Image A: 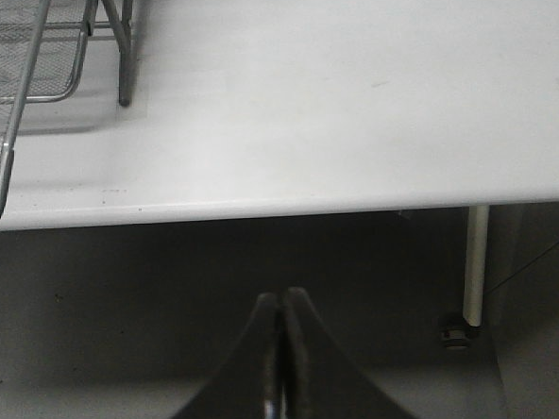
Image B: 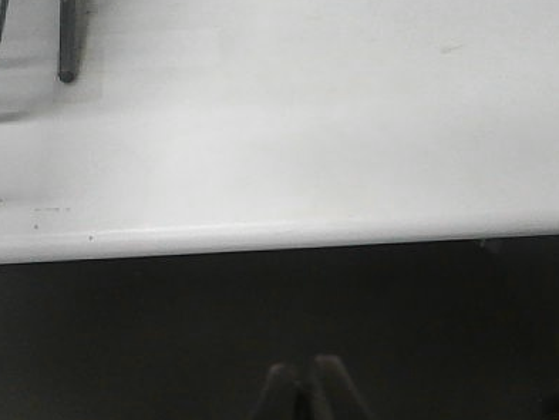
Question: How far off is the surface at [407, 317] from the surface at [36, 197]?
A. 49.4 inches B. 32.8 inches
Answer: B

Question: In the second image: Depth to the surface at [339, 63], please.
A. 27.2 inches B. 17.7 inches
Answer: B

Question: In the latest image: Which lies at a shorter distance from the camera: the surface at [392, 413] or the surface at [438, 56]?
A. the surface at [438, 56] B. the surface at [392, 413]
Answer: A

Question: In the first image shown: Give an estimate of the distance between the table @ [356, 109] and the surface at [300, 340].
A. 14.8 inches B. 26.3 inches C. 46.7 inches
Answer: A

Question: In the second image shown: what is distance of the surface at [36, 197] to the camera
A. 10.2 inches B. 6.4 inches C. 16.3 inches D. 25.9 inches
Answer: C

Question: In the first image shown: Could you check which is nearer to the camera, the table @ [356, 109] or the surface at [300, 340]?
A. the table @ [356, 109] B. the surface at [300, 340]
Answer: B

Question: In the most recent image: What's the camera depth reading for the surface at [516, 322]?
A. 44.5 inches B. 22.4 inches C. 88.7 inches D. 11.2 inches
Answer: A

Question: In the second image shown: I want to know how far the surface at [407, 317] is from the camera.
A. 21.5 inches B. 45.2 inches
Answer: B

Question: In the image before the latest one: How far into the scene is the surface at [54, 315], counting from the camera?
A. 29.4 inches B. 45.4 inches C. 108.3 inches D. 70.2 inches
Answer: B

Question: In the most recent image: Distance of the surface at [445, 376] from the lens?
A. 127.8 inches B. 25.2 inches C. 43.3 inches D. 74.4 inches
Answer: C

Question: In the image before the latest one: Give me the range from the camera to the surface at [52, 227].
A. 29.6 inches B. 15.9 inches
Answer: B

